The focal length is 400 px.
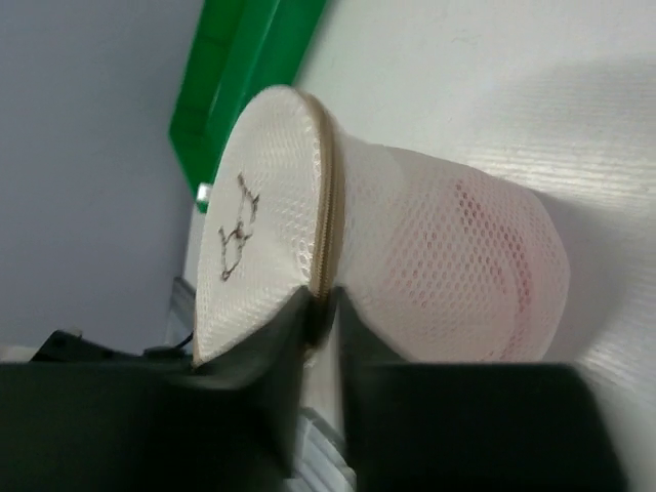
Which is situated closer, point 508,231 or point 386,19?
point 508,231

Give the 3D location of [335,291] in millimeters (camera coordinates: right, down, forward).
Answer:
(0, 16, 133)

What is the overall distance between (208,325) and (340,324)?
0.450ft

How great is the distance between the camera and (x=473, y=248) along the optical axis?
17.4 cm

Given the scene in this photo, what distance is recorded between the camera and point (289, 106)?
6.52 inches

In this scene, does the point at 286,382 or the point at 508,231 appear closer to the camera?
the point at 286,382

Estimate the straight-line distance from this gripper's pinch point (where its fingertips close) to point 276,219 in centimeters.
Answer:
3.7

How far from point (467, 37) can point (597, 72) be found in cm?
10.9

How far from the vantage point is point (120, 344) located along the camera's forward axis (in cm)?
80.2

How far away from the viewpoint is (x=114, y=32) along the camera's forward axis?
667 mm

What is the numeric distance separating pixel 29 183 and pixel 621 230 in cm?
79.2

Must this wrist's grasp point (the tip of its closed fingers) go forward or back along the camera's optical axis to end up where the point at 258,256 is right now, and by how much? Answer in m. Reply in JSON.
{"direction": "forward", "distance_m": 0.025}

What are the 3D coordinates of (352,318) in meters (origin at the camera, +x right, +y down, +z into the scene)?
(0.004, 0.020, 0.107)

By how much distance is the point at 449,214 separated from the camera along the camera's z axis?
172 millimetres

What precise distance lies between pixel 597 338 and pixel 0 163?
0.80 metres

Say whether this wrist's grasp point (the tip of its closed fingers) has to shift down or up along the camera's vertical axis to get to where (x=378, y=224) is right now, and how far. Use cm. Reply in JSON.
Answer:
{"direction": "up", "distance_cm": 2.5}

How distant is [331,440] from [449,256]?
32.9 centimetres

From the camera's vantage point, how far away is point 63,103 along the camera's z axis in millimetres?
649

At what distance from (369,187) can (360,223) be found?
16mm

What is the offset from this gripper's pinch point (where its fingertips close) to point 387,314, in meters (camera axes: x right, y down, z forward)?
(0.025, 0.008, 0.004)

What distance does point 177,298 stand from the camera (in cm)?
80.2

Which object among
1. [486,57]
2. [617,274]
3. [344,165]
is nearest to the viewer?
[344,165]

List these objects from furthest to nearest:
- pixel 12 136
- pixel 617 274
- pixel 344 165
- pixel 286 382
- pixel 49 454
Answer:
1. pixel 12 136
2. pixel 617 274
3. pixel 344 165
4. pixel 286 382
5. pixel 49 454

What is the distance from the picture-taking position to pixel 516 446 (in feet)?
0.10

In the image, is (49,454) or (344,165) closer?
(49,454)

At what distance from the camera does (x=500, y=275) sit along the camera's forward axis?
182 millimetres

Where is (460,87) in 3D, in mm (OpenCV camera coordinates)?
(100, -125, 322)
